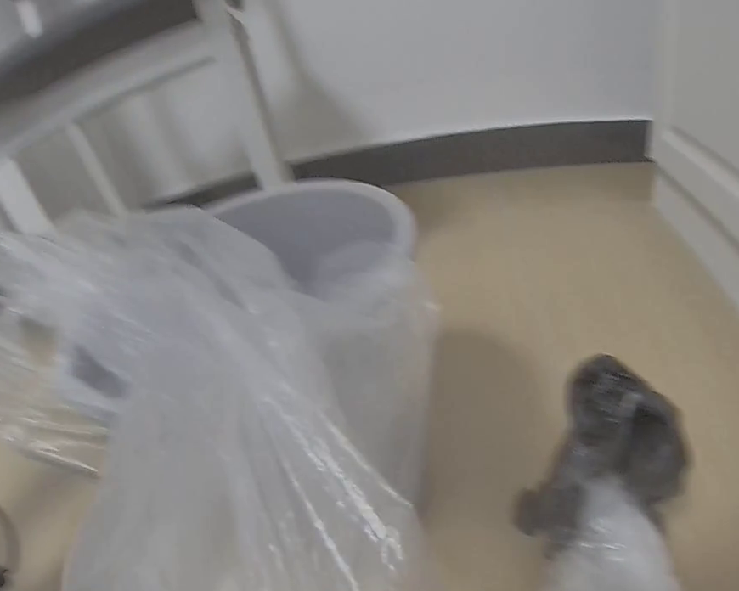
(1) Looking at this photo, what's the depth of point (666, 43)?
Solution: 21.1 in
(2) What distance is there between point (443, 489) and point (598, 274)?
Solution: 15.2 in
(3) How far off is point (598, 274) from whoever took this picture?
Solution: 22.3 in
